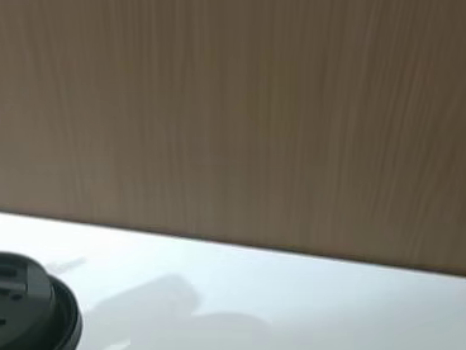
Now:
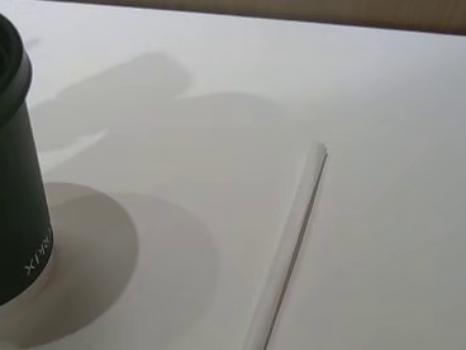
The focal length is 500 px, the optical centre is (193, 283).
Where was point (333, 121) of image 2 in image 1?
[310, 340]
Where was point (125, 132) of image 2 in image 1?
[145, 342]
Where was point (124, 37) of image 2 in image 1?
[150, 260]
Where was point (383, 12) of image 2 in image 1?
[353, 250]
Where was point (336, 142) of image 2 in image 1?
out of view
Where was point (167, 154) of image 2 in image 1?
out of view
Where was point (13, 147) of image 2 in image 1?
out of view
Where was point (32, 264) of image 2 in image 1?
out of view
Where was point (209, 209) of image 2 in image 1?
out of view
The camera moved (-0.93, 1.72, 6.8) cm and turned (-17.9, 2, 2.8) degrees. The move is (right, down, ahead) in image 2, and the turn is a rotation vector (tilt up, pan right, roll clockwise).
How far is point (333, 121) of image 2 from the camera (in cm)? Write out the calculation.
Match in image 1: (310, 340)
Lens distortion: small
Without the rotation = (310, 340) rotated by (17.9, -2, -2.8) degrees = (292, 177)
Shift in y = 177 − 121 = 56 px
Pixels from centre = 177 − 283 = -106 px
Depth = (focal length × move down − pixels from centre × move ahead) ÷ shift = (500 × 1.72 − (-106) × 6.8) ÷ 56 = (860 − (-720.8)) ÷ 56 = 1580.8 ÷ 56 = 28.2 cm
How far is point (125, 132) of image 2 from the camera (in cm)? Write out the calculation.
Match in image 1: (145, 342)
Lens distortion: small
Without the rotation = (145, 342) rotated by (17.9, -2, -2.8) degrees = (126, 187)
Shift in y = 187 − 132 = 55 px
Pixels from centre = 187 − 283 = -96 px
Depth = (focal length × move down − pixels from centre × move ahead) ÷ shift = (500 × 1.72 − (-96) × 6.8) ÷ 55 = (860 − (-652.8)) ÷ 55 = 1512.8 ÷ 55 = 27.5 cm
